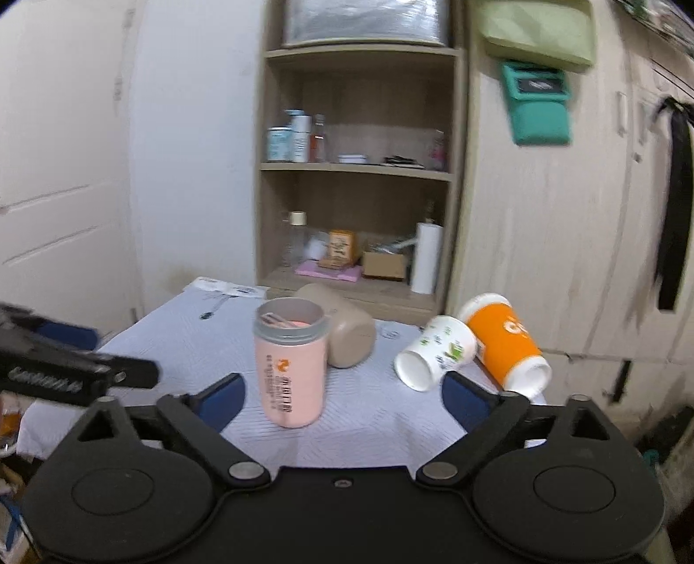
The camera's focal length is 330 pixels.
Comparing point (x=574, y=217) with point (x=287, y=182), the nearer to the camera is point (x=574, y=217).
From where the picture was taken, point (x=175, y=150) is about 1143 mm away.
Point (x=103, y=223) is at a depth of 1100 mm.
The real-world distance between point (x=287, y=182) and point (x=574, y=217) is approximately 768 mm.
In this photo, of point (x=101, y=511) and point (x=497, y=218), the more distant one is point (x=497, y=218).
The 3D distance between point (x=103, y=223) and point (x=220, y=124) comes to 654 mm.
